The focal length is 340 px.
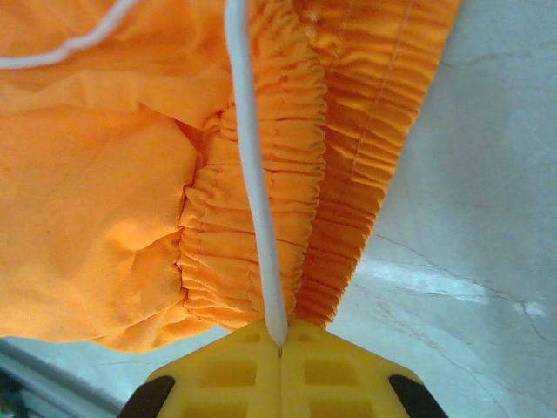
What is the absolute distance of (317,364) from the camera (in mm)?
70

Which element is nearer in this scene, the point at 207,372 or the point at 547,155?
the point at 207,372

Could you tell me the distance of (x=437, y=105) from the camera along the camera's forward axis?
11.5 centimetres

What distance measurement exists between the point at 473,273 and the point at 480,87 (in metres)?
0.065

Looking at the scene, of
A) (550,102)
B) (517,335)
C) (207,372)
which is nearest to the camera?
(207,372)

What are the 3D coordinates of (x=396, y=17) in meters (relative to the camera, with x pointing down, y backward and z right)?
(-0.058, -0.102, 0.037)

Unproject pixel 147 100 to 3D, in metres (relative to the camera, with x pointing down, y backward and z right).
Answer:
(-0.036, -0.113, -0.042)

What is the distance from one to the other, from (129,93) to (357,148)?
78 mm

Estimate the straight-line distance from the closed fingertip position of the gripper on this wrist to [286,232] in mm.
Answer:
29

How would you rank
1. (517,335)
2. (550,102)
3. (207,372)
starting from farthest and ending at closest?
(517,335) > (550,102) > (207,372)

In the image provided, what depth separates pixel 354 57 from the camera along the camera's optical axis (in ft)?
0.350

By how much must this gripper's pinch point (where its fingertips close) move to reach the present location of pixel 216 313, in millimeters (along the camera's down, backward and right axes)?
(-2, -18, -20)

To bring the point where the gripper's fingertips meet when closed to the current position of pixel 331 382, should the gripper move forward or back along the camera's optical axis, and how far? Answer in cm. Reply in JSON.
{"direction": "back", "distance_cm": 2.2}

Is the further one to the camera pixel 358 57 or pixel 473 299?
pixel 473 299

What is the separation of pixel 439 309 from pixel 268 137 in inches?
3.82

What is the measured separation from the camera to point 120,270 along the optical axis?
0.367 ft

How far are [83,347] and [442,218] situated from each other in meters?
0.273

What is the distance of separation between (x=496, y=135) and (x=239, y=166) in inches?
3.29

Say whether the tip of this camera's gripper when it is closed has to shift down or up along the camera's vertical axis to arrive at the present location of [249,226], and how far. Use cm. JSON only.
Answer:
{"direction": "up", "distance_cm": 3.0}

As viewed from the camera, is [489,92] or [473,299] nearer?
[489,92]

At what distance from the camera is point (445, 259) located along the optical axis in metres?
0.128

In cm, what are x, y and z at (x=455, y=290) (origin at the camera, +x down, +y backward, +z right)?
(3.1, -13.0, 6.9)

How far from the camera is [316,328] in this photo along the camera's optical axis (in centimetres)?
8.3

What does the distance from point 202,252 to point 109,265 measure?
0.031 m

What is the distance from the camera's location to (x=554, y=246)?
4.40 inches

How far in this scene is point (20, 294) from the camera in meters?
0.117

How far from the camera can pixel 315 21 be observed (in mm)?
106
